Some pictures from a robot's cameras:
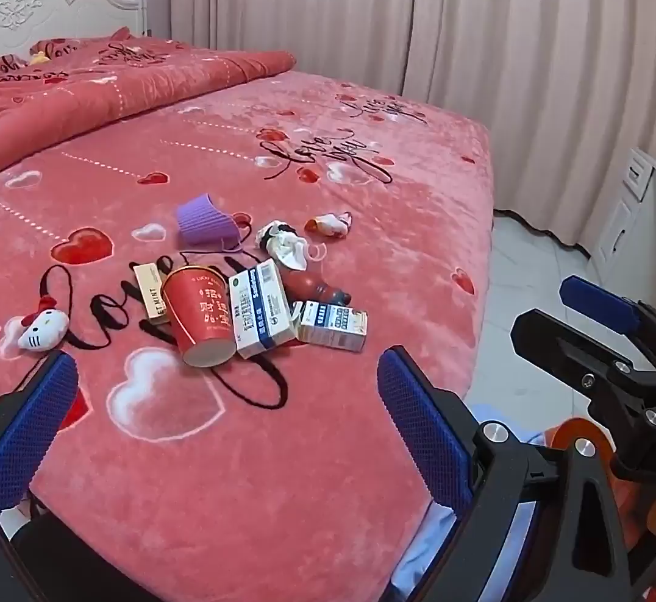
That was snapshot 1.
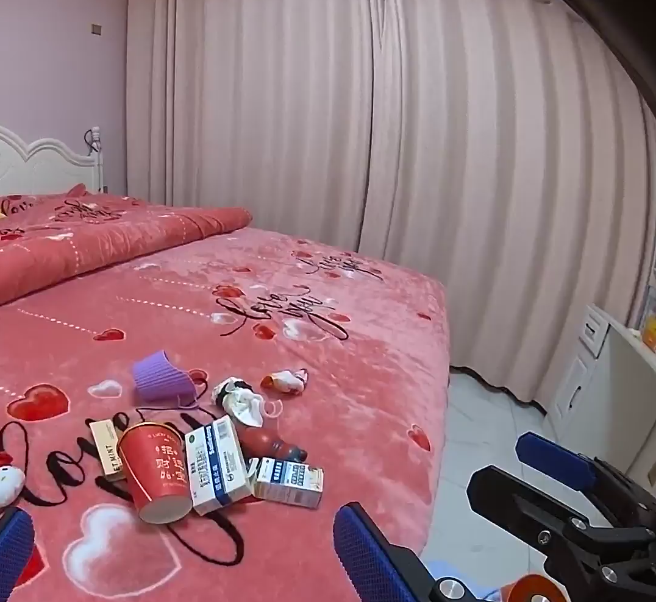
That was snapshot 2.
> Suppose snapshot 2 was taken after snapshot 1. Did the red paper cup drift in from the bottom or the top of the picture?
the top
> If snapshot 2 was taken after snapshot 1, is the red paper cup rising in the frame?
no
